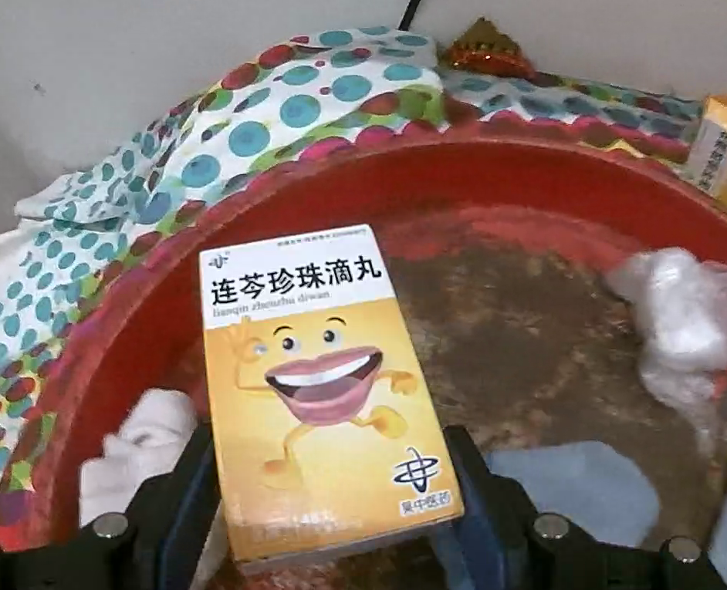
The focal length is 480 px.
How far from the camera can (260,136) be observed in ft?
0.86

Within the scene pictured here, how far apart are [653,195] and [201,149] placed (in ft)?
0.82

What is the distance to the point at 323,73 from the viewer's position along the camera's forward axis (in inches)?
10.99

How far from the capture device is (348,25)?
0.33 m

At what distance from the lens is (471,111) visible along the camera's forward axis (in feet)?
0.91

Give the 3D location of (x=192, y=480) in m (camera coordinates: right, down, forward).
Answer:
(-0.034, 0.037, 0.085)

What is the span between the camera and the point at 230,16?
34.3cm

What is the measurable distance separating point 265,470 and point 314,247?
0.198ft

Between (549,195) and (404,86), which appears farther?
(404,86)

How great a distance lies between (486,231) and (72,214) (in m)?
0.46

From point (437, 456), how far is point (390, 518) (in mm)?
17

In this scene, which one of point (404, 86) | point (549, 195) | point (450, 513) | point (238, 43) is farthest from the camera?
point (238, 43)

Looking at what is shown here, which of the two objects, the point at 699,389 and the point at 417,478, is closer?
the point at 417,478

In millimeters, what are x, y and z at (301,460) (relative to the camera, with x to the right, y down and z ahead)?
(-12, 34, 93)

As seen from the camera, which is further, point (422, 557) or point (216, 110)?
point (216, 110)

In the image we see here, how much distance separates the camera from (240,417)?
0.10 meters

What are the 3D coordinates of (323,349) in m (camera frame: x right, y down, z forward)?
(-0.009, 0.013, 0.108)

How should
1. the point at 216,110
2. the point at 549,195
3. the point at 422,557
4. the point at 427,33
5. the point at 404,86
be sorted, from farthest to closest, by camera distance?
the point at 427,33 > the point at 216,110 > the point at 404,86 > the point at 549,195 > the point at 422,557

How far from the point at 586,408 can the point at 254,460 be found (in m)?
0.13

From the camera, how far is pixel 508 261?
21.1 cm

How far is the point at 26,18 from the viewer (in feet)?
1.16

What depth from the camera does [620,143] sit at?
257mm

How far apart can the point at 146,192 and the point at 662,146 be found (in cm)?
38.4
